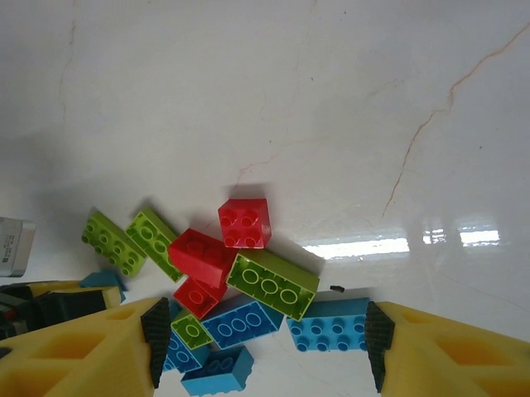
Operator: Where along the depth axis is the blue brick seen at [332, 326], counting from the camera?
[A] 0.236 metres
[B] 1.821 metres
[C] 0.921 metres
[D] 0.466 metres
Robot: [A]
Operator: How much distance separates the camera from the lime green lego seen at [275, 281]?
[A] 0.514 metres
[B] 0.111 metres
[C] 0.239 metres
Robot: [C]
Operator: Would a ruler show the lime green lego seen at [275, 281] as wider than 0.081 metres?
[A] No
[B] Yes
Robot: [A]
Operator: Could you tell me how far apart the blue brick seen at [332, 326] and the lime green brick seen at [109, 240] really are?
[A] 0.897 metres
[B] 1.870 metres
[C] 0.206 metres
[D] 0.430 metres
Robot: [C]
